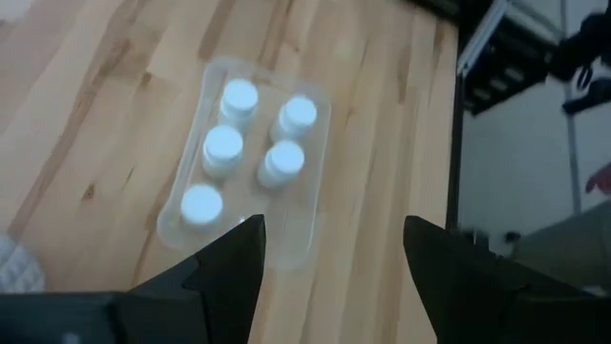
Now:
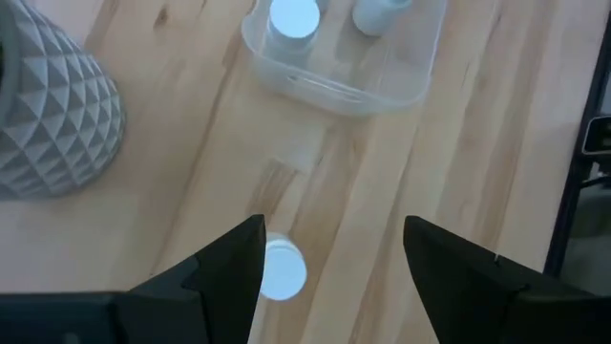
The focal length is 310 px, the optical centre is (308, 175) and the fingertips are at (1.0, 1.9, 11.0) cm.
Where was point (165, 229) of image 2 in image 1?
out of view
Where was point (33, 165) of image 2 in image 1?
out of view
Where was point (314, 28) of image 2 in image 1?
[218, 212]
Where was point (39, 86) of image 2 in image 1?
out of view
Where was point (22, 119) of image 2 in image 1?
out of view
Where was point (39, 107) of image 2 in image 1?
out of view
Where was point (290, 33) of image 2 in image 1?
[198, 219]
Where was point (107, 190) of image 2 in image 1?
out of view
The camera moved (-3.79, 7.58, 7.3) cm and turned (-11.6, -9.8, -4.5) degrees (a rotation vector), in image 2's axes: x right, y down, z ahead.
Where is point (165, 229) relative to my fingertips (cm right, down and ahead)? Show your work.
Same point in image 1: out of view, so can't triangulate
Estimated depth ≈ 26.8 cm
Right of the camera = (x - centre x) · depth / focal length = (165 - 308) · 26.8 / 310 = -12.4 cm
Down from the camera = (y - centre y) · depth / focal length = (229 - 175) · 26.8 / 310 = 4.7 cm
From the fingertips = (right, down, depth) - fingertips = (-12.4, 4.7, 26.8) - (1.0, 1.9, 11.0) = (-13.4, 2.8, 15.8) cm
Would closing now pinch that exact spot? no
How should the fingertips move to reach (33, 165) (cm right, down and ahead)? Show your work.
Same point in image 1: out of view, so can't triangulate
Estimated depth ≈ 16.8 cm
Right of the camera ≈ -15.1 cm
Down from the camera ≈ -0.5 cm
From the fingertips = (right, down, depth) - fingertips = (-15.1, -0.5, 16.8) - (1.0, 1.9, 11.0) = (-16.1, -2.4, 5.8) cm
Would closing now pinch that exact spot? no
